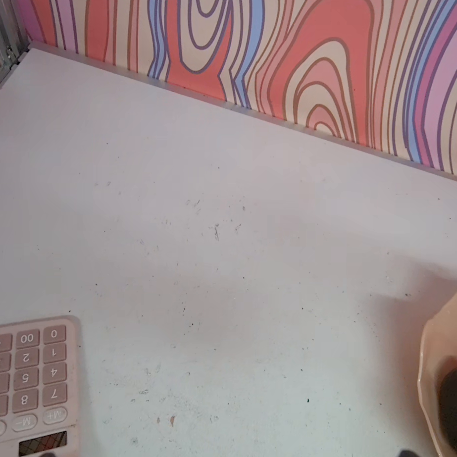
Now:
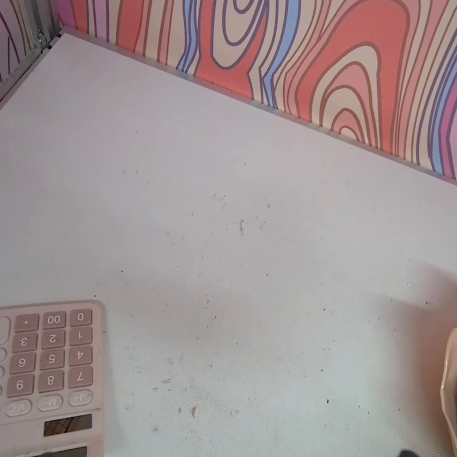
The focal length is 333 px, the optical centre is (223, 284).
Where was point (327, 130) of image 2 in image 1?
[302, 127]
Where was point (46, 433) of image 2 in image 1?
[21, 453]
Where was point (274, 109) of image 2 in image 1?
[247, 110]
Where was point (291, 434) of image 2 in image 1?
[272, 436]
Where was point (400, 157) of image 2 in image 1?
[377, 149]
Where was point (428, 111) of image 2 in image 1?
[400, 101]
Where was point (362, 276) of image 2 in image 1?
[340, 272]
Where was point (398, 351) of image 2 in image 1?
[379, 345]
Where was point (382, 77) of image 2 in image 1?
[352, 71]
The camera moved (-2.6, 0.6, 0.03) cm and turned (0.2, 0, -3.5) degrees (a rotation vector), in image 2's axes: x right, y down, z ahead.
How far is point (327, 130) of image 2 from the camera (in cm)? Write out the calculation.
Same point in image 1: (302, 127)
Lens distortion: small, but non-square pixels can throw off triangulation
Depth ≈ 52.8 cm
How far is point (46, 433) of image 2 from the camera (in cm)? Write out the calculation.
Same point in image 1: (21, 453)
Lens distortion: small, but non-square pixels can throw off triangulation
Depth ≈ 24.3 cm
